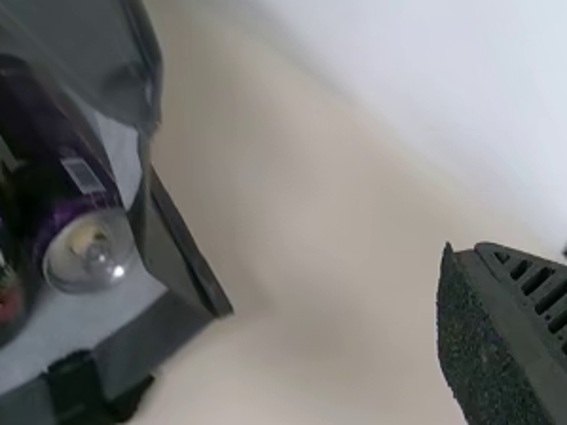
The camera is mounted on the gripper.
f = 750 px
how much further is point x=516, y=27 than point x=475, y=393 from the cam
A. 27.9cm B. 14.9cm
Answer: A.
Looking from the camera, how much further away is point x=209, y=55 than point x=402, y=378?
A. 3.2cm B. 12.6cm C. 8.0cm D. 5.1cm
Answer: B.
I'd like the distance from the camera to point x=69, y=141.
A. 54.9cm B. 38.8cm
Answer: B.
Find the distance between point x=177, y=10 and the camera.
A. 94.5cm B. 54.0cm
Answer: B.
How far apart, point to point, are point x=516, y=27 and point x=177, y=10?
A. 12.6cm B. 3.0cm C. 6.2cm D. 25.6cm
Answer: D.
